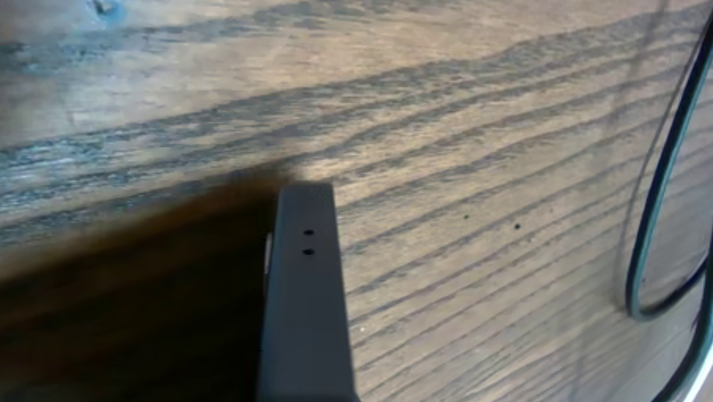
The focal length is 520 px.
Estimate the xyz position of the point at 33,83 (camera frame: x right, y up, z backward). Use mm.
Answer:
(-34, 13, -52)

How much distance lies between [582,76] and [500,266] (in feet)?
0.172

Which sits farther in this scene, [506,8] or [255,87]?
[506,8]

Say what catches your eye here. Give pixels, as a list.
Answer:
- cable [671, 144]

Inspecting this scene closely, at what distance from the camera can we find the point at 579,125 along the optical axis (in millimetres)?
145

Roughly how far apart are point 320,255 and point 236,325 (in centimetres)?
2.7

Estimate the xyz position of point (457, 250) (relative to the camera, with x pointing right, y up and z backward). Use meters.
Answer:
(0.024, -0.012, -0.124)

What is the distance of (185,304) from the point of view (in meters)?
0.075

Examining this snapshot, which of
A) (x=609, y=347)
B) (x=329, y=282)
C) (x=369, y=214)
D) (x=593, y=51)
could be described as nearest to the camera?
(x=329, y=282)

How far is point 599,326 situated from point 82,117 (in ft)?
0.747

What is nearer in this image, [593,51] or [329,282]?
[329,282]

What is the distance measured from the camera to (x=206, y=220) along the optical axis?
0.238 feet

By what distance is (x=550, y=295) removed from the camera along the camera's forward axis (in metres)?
0.176

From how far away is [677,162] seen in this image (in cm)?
21.8

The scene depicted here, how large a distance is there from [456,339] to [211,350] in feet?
0.256

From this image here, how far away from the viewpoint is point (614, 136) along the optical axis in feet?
0.538

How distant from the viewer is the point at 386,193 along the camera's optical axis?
99 mm

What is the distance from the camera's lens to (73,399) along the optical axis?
67 millimetres
